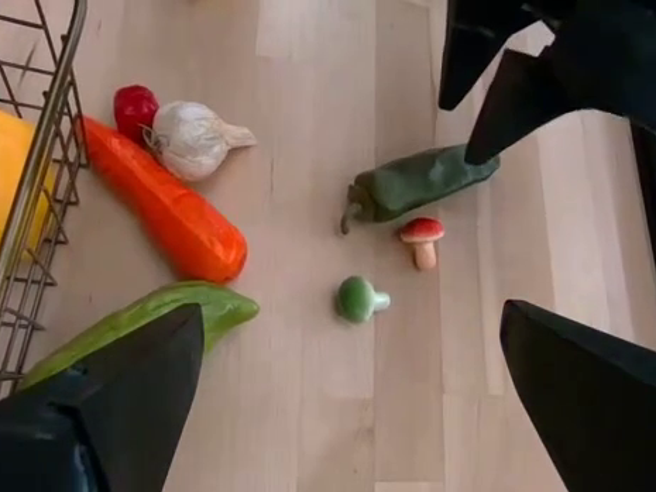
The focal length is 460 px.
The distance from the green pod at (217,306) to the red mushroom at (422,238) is 14.5 centimetres.
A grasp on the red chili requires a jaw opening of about 2.5 centimetres.
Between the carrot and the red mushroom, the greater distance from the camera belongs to the red mushroom.
